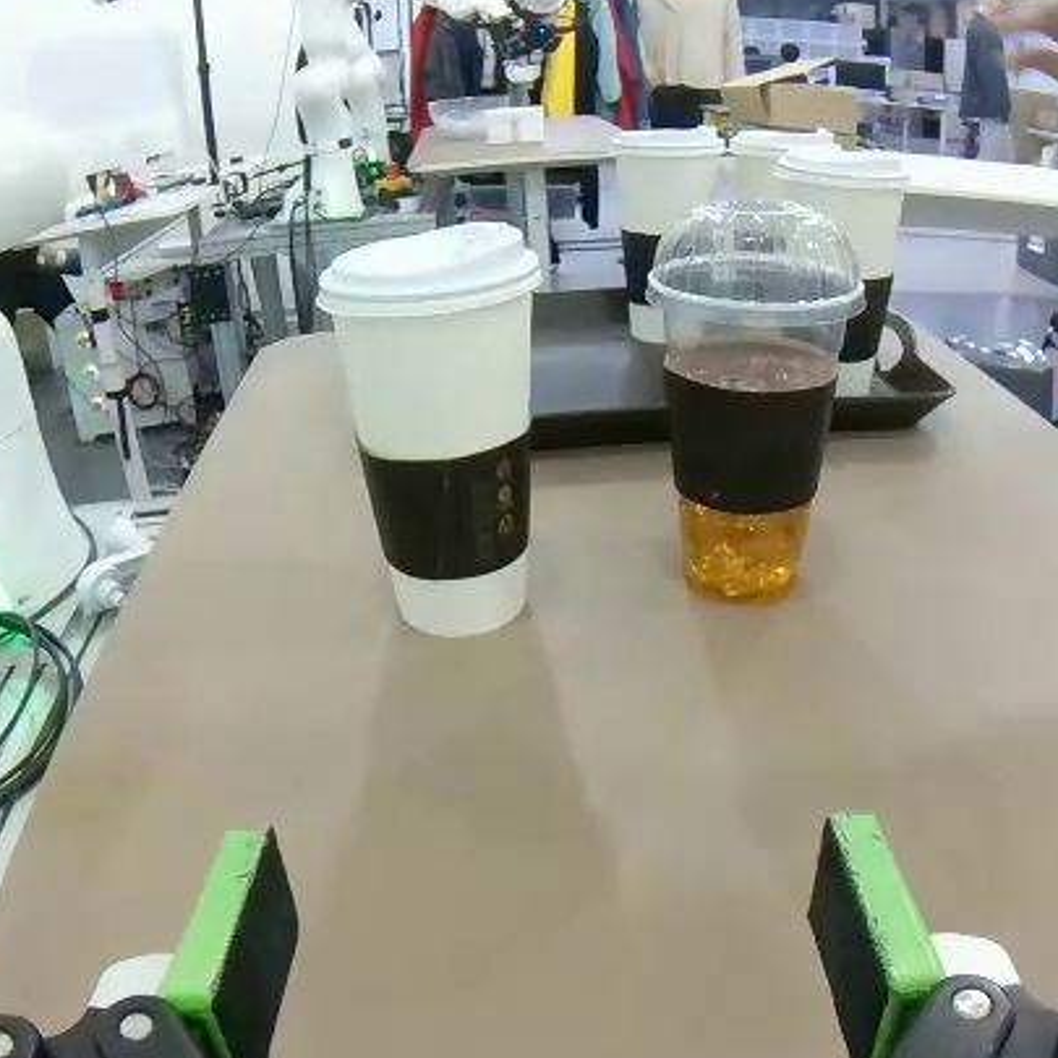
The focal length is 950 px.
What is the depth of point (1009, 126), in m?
5.431
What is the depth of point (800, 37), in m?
5.459
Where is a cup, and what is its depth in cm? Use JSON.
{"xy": [429, 309], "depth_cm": 32.7}
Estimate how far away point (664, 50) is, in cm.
402.6
